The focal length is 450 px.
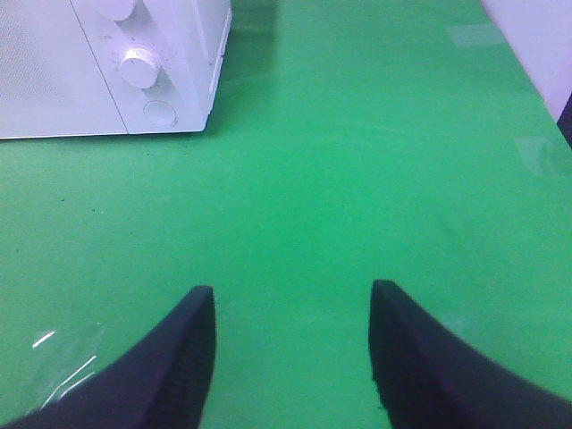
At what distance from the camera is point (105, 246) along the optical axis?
17.93 inches

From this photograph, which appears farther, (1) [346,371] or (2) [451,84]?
(2) [451,84]

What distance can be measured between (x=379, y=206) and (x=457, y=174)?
100mm

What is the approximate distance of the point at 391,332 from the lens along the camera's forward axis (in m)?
0.10

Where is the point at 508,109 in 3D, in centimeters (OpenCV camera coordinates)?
(27.8, -11.2, 56.4)

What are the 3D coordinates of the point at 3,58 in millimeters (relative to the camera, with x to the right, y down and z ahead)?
(-284, -141, 453)

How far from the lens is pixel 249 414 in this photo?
34.6 centimetres

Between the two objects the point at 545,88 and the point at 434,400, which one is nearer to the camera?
the point at 434,400

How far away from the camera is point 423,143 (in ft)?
1.74

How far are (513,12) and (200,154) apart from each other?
0.50 meters

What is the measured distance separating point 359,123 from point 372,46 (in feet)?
0.58

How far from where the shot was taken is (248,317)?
39.7 cm

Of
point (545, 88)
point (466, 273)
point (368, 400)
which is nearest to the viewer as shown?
point (368, 400)

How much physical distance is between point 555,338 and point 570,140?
0.29m

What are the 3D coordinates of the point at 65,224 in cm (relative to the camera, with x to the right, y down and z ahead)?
(-23.2, 2.7, 47.5)

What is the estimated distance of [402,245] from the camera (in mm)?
439

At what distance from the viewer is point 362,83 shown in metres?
0.61

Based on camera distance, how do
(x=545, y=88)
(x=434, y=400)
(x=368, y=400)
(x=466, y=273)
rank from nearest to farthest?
(x=434, y=400) < (x=368, y=400) < (x=466, y=273) < (x=545, y=88)

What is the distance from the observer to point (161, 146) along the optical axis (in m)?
0.55

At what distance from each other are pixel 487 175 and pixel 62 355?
45.5 centimetres

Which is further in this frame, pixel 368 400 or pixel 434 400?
pixel 368 400

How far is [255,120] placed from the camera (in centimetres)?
57.4

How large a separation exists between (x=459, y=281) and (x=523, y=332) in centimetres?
6.3
